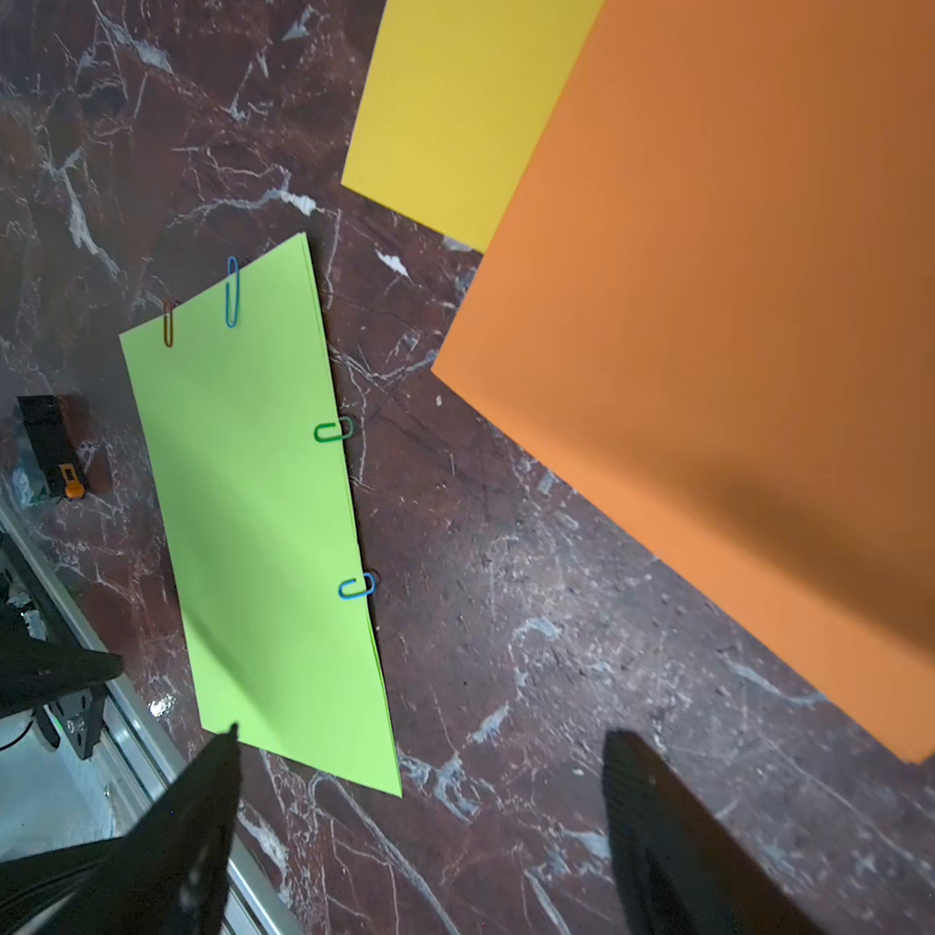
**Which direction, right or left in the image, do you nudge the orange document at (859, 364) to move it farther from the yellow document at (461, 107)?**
right

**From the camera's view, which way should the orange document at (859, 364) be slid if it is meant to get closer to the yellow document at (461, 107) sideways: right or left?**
left

